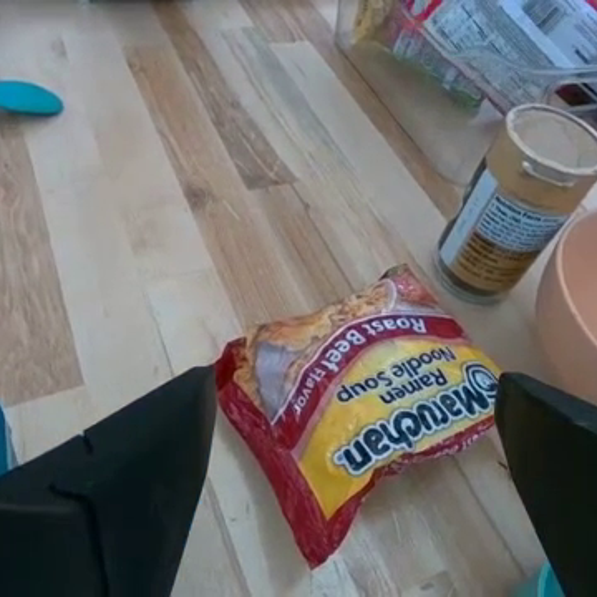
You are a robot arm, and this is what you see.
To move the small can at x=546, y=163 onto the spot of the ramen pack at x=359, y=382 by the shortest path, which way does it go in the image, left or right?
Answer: Left
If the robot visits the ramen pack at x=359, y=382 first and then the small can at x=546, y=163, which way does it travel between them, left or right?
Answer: Right
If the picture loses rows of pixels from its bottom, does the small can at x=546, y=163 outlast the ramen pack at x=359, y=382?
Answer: Yes
